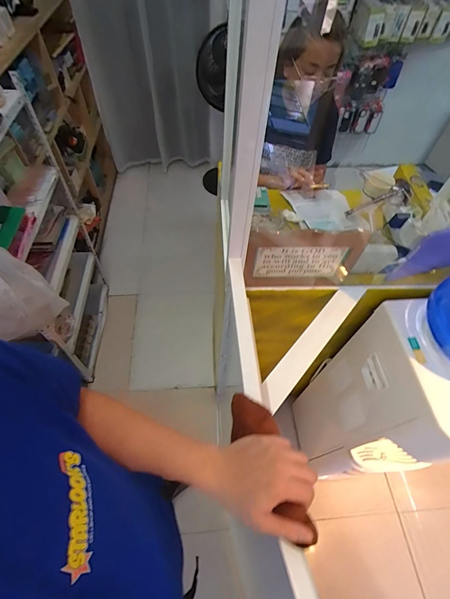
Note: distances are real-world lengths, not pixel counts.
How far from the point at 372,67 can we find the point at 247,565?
277.8 cm

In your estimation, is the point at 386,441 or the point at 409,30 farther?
the point at 409,30

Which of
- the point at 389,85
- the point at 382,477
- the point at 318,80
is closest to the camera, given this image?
the point at 318,80

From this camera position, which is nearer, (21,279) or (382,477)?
(21,279)

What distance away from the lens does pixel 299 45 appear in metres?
0.944

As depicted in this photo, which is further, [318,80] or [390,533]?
[390,533]

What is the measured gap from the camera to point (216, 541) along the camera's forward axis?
120.4cm

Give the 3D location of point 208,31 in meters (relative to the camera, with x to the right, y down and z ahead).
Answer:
(-0.092, -1.505, 1.689)

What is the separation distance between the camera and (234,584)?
3.726ft

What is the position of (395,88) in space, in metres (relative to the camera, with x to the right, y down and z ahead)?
(1.188, -1.469, 2.095)

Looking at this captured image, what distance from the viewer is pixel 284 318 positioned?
81.6 centimetres

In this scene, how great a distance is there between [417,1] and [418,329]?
2153 millimetres

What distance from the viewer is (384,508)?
1263mm

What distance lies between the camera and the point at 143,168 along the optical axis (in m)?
2.489

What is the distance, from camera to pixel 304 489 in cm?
36.4

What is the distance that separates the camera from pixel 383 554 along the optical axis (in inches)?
47.79

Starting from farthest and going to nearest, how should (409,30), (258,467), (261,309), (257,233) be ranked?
(409,30)
(261,309)
(257,233)
(258,467)

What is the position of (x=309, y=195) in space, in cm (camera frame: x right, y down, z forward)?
(28.8, -35.6, 103.1)

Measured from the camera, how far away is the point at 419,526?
4.189 ft

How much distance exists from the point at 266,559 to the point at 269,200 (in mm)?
1324

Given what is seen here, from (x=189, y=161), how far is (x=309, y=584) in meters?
2.620

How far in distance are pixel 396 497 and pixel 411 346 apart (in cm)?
105.2

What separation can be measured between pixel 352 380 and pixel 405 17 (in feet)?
7.158
